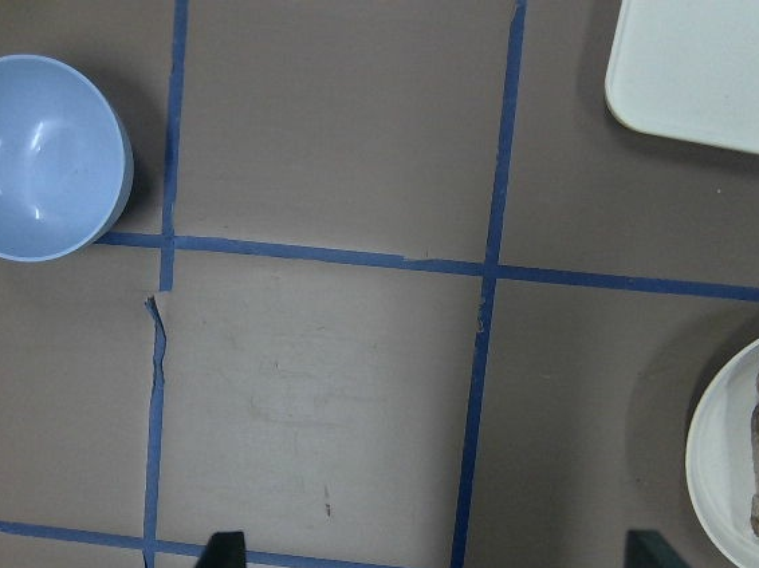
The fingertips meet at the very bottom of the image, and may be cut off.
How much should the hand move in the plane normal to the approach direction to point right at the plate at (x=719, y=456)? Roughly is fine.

23 cm to the right, 7 cm down

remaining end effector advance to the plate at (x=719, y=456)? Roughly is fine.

29 cm

